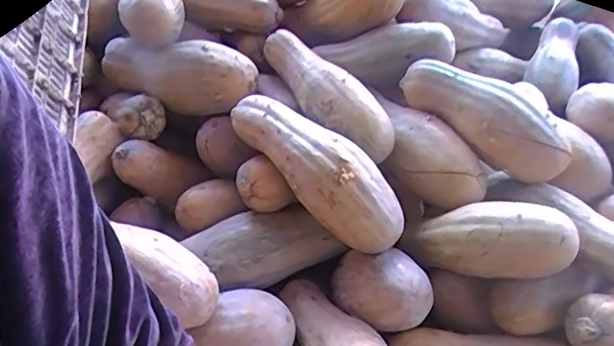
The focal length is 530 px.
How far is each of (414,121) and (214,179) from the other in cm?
39.9

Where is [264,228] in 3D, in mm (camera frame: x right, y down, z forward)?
(-76, 98, 936)

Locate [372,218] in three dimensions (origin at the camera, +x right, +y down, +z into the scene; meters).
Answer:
(0.102, 0.072, 0.827)

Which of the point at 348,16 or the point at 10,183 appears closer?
the point at 10,183

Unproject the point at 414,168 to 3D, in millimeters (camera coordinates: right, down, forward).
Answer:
(191, -7, 935)

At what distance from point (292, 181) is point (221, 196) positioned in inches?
7.80

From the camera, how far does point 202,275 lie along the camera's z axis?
2.684 feet

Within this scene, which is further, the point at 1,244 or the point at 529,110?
the point at 529,110

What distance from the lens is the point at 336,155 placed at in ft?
2.763

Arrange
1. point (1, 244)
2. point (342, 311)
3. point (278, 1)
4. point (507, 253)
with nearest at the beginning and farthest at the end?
1. point (1, 244)
2. point (507, 253)
3. point (342, 311)
4. point (278, 1)

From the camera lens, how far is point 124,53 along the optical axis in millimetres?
1098

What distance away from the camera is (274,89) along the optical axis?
3.456 ft

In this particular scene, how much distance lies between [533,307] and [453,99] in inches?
14.08

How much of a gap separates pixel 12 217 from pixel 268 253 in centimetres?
75.0

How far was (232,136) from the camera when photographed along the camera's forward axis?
1.011 metres

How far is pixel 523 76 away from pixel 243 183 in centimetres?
56.8

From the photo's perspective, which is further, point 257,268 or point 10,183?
point 257,268

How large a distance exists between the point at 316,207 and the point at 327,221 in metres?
0.030

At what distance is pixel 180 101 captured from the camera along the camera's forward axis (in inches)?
41.73

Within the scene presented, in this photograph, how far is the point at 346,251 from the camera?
0.946m

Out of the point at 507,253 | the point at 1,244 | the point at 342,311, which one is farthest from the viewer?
the point at 342,311

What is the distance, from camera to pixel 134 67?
1088 mm

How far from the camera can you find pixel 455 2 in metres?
1.057
